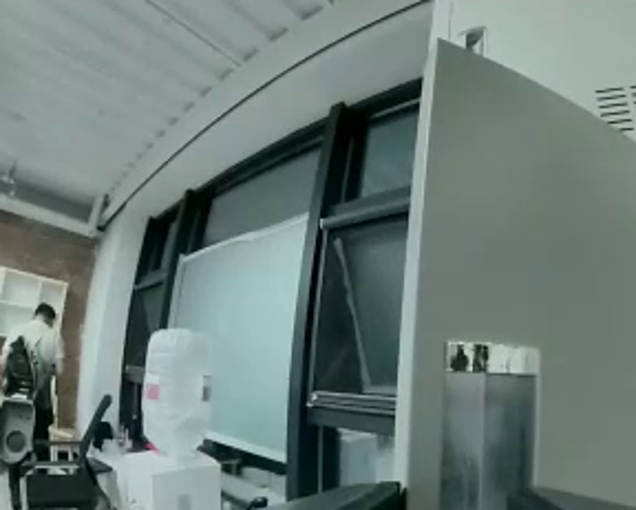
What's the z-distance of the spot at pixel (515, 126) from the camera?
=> Somewhere near 0.13 metres.
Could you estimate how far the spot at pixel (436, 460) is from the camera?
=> It's roughly 0.09 metres from the lens.
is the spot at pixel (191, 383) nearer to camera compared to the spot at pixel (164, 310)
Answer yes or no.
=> Yes
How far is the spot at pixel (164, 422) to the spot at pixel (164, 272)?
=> About 2.08 metres.
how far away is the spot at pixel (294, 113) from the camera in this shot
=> It's about 2.07 metres away.
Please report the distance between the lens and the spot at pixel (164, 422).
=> Estimated at 1.17 metres.
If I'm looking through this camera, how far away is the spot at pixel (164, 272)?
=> The spot at pixel (164, 272) sits about 3.06 metres away.
